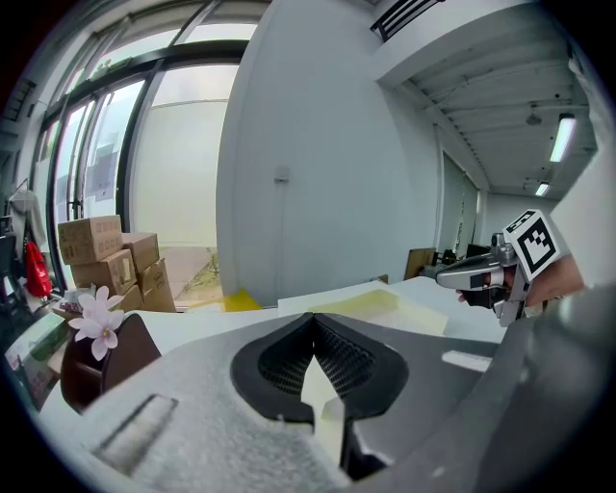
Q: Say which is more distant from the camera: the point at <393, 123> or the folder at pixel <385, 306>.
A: The point at <393, 123> is the more distant one.
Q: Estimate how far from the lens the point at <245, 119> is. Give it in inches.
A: It's roughly 26.0 in from the lens.
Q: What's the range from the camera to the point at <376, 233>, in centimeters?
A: 113.1 cm.
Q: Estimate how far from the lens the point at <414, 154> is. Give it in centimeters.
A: Its depth is about 115.5 cm.
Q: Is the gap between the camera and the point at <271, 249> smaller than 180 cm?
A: yep
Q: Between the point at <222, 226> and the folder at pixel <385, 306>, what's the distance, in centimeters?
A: It comes to 83.5 cm.
